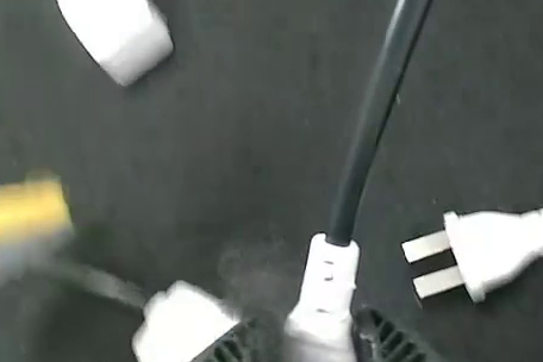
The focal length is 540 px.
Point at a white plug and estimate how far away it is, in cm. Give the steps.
Pixel: (492, 243)
Edges: (475, 213), (513, 278)
Size in pixels = √((513 − 475)² + (278 − 213)²) = 75 px
Real size ≈ 2.3 cm
Distance = focal length × real size / size in pixels = 540 × 2.3 / 75 = 16.6 cm
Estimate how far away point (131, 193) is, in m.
0.200
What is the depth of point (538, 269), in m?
0.163
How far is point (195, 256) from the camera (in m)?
0.187
